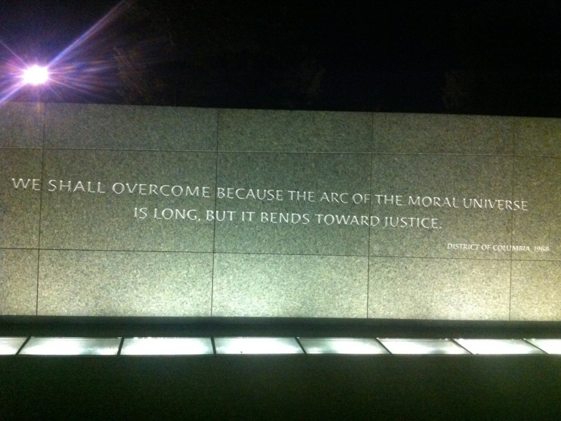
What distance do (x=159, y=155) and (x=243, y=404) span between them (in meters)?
3.95

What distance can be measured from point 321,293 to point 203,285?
5.17ft

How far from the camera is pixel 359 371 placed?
6121 millimetres

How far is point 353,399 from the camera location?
5.33 meters

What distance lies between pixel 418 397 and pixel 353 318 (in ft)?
8.88

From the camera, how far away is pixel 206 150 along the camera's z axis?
316 inches

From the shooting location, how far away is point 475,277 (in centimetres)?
813

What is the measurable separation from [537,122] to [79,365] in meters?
6.52

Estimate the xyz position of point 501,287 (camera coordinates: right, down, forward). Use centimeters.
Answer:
(299, 104, 814)

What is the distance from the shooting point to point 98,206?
7.97m

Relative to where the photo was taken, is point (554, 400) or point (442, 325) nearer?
point (554, 400)

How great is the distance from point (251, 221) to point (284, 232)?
1.53ft

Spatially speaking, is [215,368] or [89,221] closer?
[215,368]

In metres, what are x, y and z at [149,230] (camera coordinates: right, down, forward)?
(-1.74, 0.26, 7.98)

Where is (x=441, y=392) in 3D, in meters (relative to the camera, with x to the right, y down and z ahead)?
(1.48, 1.67, 5.54)

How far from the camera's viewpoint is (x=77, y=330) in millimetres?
7632

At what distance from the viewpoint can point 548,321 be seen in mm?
8181

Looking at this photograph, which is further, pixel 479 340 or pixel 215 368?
pixel 479 340

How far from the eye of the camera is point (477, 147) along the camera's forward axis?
8.14 metres

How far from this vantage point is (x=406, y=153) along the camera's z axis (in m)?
8.13

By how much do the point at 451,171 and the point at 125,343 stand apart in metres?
4.74
